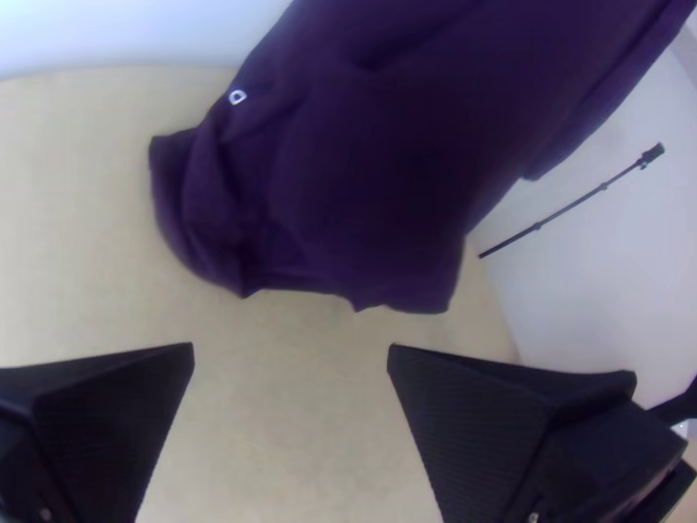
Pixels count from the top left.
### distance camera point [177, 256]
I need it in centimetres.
25.1

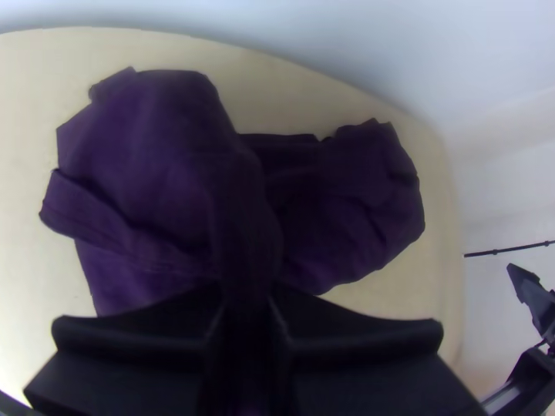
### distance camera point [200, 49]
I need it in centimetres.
23.9

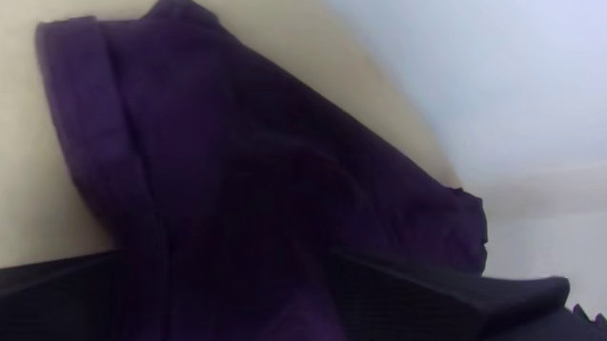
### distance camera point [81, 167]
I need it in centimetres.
8.5

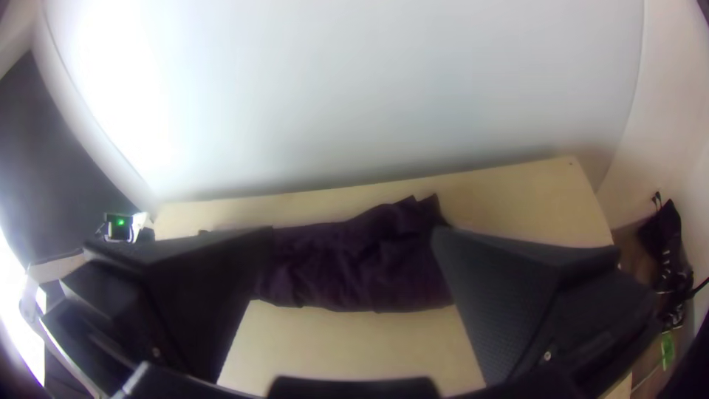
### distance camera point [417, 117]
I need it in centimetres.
50.5

